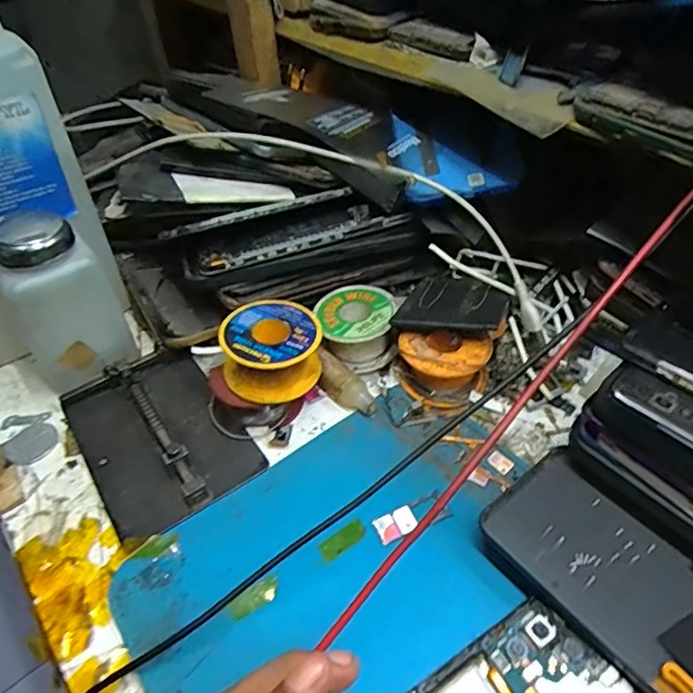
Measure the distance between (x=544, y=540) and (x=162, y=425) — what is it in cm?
21.2

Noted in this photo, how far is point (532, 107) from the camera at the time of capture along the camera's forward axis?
0.280 m

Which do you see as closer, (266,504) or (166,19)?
(266,504)

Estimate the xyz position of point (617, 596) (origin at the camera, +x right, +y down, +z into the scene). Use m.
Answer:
(0.115, 0.106, 0.232)

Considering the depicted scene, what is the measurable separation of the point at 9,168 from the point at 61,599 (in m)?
0.225

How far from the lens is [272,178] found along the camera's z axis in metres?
0.386

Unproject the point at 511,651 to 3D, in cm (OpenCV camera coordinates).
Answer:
(6.6, 12.2, 22.2)

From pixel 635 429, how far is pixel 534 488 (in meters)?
0.058

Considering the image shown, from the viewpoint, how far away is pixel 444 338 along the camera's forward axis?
317 mm

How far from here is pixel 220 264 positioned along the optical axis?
33.8cm

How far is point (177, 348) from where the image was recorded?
35.3cm

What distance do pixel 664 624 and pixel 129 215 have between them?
0.399m

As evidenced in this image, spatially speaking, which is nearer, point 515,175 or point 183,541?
point 183,541

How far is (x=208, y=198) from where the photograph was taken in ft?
1.193

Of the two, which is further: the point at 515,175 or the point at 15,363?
the point at 15,363

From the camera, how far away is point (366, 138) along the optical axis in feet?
1.121

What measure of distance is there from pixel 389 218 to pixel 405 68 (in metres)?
0.096

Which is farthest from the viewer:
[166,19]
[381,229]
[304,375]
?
[166,19]

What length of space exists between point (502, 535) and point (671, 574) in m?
0.074

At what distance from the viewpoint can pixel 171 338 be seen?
0.348 meters

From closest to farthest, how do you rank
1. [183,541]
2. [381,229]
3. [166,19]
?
[183,541] → [381,229] → [166,19]

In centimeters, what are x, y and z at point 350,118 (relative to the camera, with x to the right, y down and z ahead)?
(0.3, -15.1, 35.5)

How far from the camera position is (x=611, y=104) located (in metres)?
0.252
